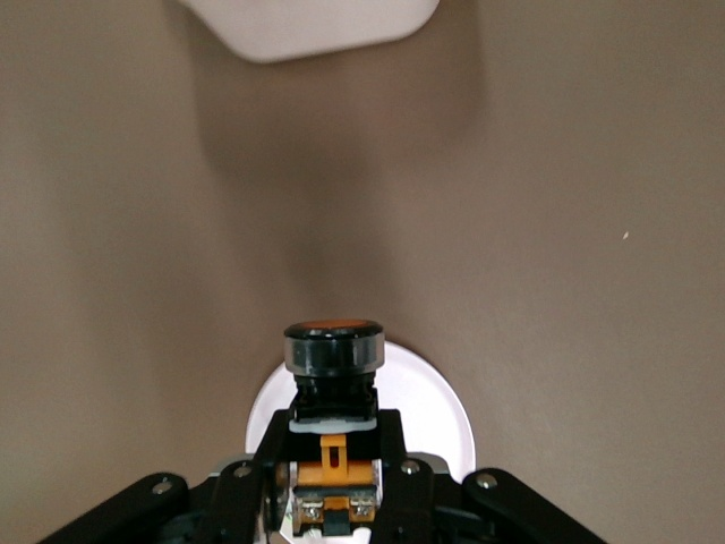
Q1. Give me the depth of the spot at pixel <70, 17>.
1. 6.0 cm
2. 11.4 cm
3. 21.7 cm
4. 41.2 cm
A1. 4

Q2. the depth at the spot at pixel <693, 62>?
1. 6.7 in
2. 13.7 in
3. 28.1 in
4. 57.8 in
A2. 2

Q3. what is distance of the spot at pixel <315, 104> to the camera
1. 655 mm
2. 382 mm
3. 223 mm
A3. 2

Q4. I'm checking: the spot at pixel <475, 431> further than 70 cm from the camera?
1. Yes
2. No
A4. 2

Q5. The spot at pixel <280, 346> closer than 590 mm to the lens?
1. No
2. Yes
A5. 2

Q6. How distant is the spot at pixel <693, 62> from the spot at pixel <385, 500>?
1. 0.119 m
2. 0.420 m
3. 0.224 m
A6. 2

